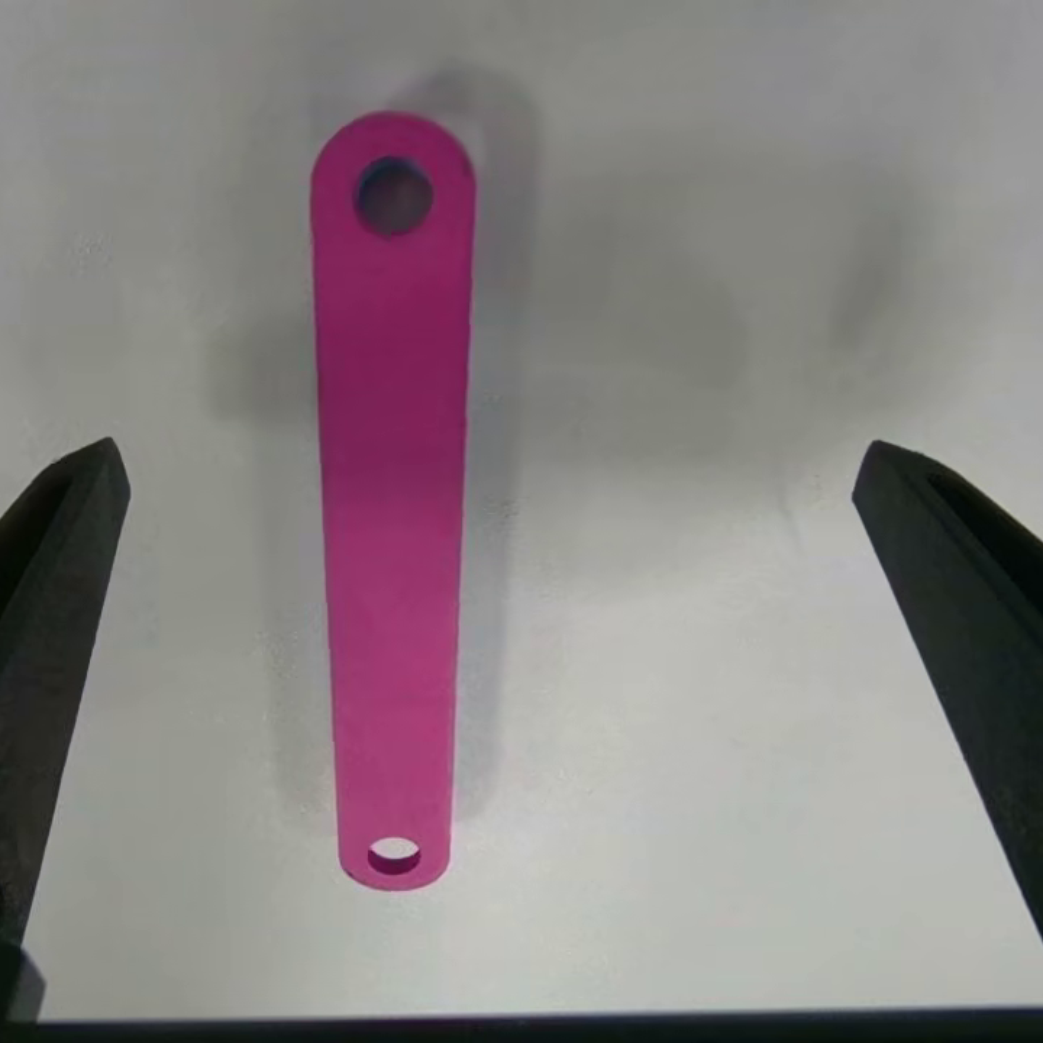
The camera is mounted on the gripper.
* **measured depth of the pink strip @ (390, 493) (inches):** 5.1
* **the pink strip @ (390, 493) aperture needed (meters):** 0.020
